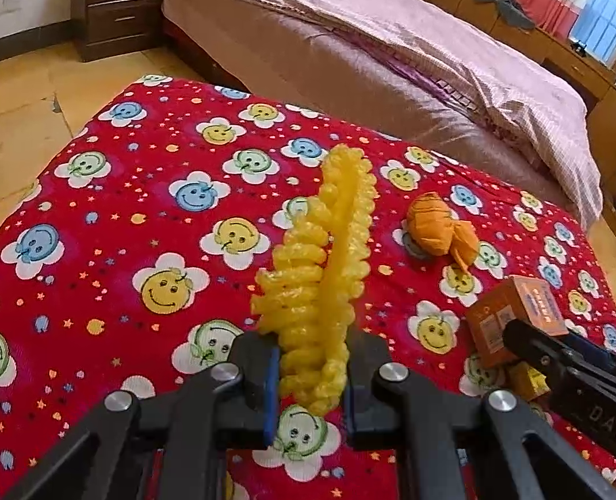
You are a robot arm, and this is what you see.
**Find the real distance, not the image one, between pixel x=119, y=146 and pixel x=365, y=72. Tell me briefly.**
0.780 m

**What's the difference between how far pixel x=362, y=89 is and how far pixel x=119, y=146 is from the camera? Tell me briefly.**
Estimated 0.627 m.

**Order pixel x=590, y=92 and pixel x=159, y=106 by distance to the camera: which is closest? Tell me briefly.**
Should be pixel x=159, y=106.

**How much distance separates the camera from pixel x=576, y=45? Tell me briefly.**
It's roughly 2.026 m from the lens.

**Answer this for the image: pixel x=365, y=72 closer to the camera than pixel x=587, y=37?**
yes

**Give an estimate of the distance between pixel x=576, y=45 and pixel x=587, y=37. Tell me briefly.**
Best guess: 0.279 m.

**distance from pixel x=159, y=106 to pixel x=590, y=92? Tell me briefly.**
Just about 3.177 m.

